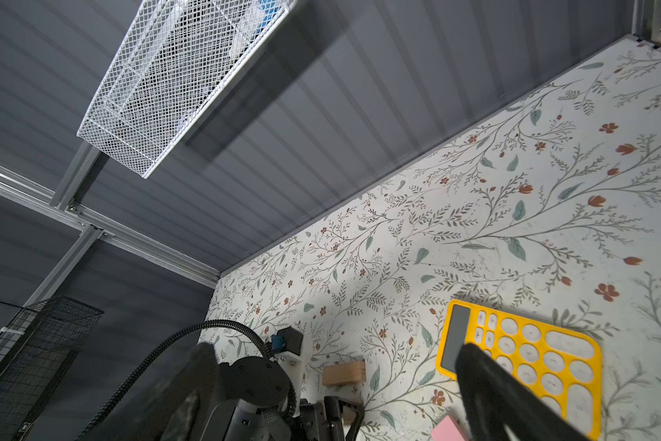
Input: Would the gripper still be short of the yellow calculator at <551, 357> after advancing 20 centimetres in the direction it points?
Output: No
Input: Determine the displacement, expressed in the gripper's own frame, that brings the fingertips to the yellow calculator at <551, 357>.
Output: Right: 21.8 centimetres / down: 14.3 centimetres / forward: 9.7 centimetres
